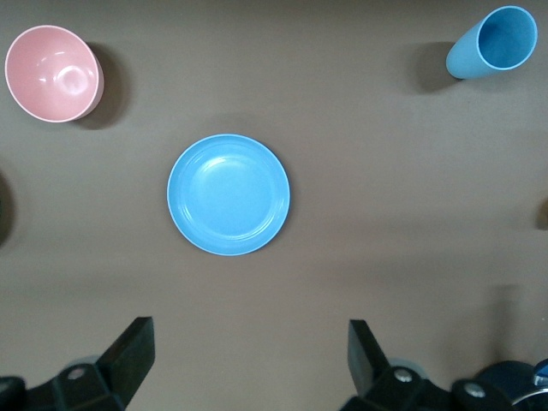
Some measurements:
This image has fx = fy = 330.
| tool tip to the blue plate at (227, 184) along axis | 40 cm. |
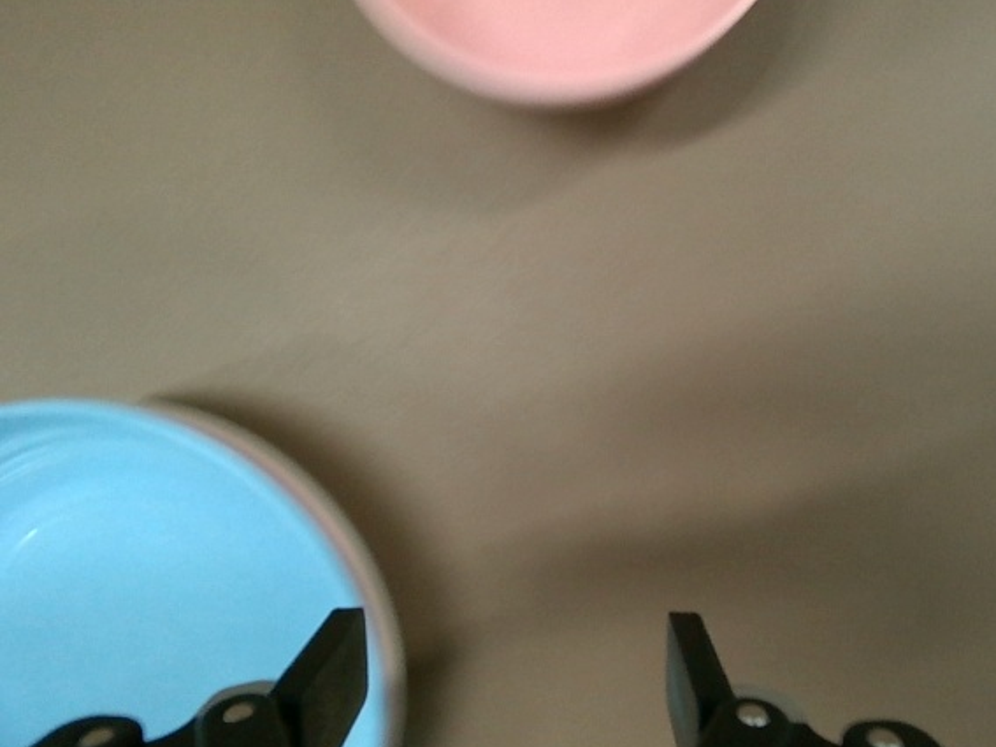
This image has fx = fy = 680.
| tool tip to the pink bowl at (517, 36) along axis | 7 cm. |
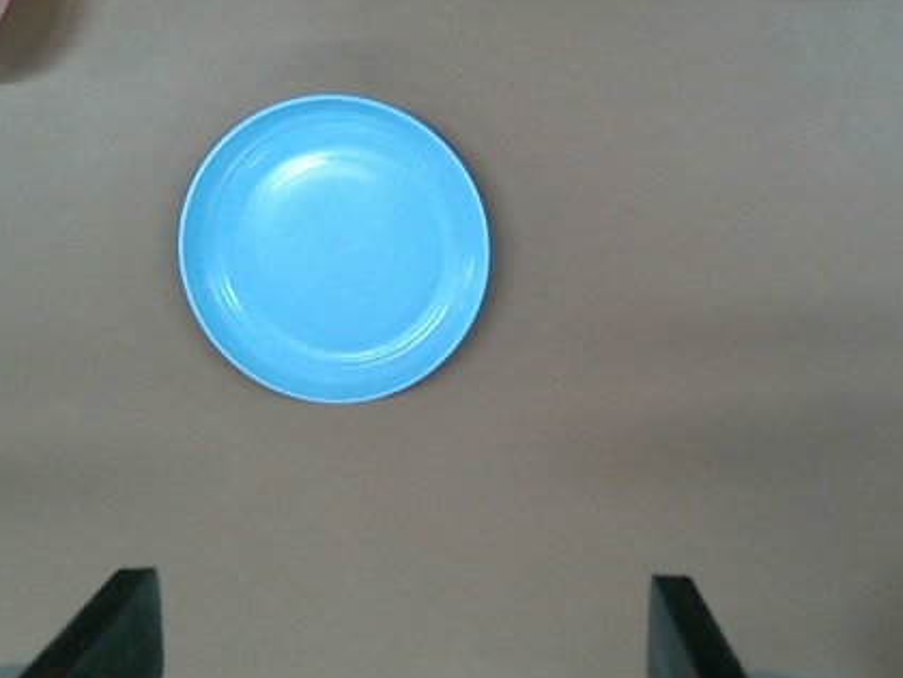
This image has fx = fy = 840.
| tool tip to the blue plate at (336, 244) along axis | 39 cm. |
